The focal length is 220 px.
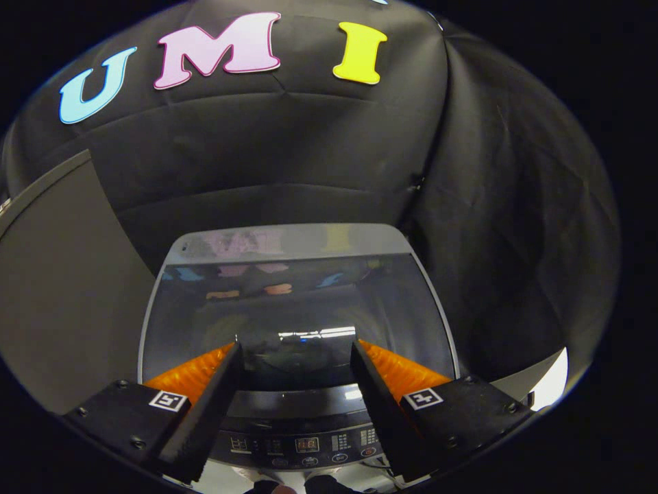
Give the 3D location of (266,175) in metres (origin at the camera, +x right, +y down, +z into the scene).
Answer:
(-0.187, -0.257, 0.644)

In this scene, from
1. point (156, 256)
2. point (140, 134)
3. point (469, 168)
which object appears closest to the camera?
point (140, 134)

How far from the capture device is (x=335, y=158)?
2.199ft

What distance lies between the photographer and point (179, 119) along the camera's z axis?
0.425 m

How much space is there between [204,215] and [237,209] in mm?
118

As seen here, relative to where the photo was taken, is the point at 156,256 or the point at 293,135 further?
the point at 156,256

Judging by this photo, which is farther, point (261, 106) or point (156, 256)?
point (156, 256)

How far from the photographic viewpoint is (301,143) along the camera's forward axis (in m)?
0.606

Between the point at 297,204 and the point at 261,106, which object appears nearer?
the point at 261,106

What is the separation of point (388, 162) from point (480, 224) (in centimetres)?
39.5

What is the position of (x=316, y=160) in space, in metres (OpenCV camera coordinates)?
(-0.032, -0.312, 0.657)

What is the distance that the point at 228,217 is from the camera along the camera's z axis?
0.704 metres

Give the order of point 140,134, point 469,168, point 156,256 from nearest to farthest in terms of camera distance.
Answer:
point 140,134
point 469,168
point 156,256

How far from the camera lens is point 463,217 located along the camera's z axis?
0.668 metres

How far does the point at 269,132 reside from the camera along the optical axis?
55.4 cm

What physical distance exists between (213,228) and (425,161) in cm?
83.4

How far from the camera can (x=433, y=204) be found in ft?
2.522

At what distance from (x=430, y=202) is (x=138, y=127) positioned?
40.51 inches

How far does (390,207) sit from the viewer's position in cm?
87.4

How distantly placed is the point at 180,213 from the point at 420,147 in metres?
0.889

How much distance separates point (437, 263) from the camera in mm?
805

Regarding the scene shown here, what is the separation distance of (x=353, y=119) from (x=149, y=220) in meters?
0.787

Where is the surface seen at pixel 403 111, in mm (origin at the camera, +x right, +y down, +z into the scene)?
(268, -517, 591)
